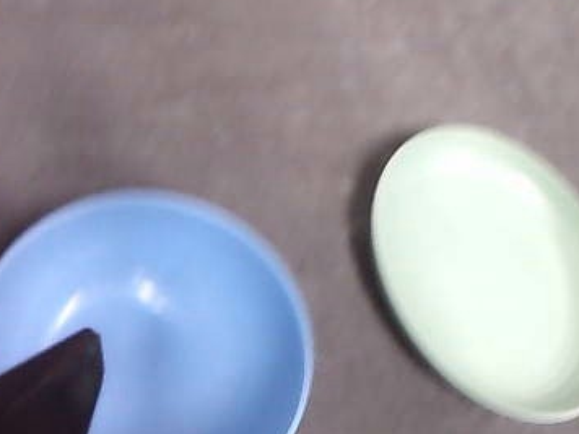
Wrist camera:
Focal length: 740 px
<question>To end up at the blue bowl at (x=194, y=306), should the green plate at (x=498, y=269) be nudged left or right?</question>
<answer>left</answer>
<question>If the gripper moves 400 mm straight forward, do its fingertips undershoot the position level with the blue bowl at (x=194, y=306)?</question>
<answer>no</answer>
